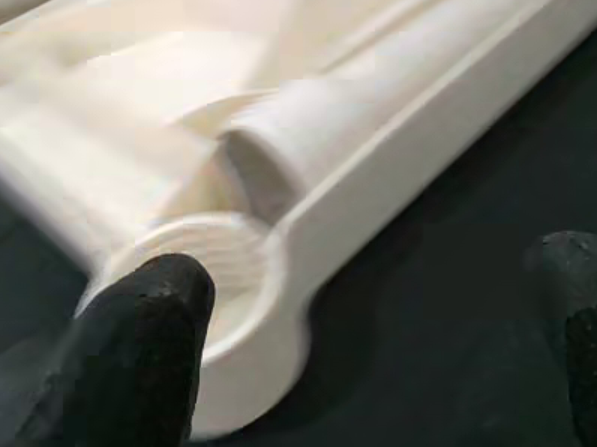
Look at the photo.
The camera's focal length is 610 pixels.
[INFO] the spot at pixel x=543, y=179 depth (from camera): 8.8 in.
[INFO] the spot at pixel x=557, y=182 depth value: 8.8 in.
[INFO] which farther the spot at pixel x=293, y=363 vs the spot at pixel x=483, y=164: The spot at pixel x=483, y=164.
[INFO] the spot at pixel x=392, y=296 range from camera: 8.0 in.
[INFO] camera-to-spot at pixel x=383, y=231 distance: 8.8 in.
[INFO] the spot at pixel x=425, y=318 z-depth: 7.6 in.
